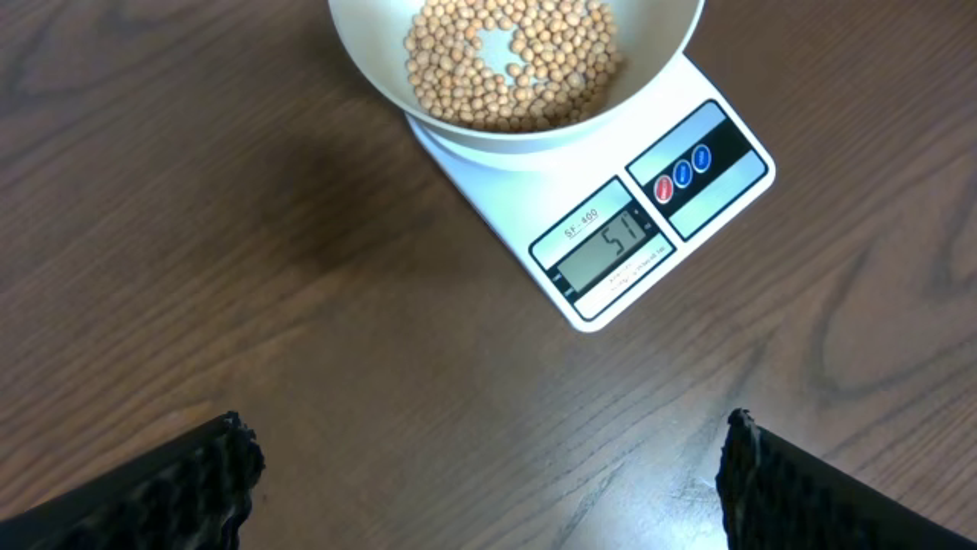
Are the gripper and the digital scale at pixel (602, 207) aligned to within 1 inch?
No
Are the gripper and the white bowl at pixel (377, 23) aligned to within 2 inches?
No
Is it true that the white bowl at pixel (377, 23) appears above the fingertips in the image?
Yes
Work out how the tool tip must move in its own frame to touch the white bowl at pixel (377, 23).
Left by 2.3 inches, up by 3.0 inches and forward by 8.5 inches
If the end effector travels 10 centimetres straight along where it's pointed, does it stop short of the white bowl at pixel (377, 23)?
Yes
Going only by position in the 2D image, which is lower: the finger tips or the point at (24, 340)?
The finger tips
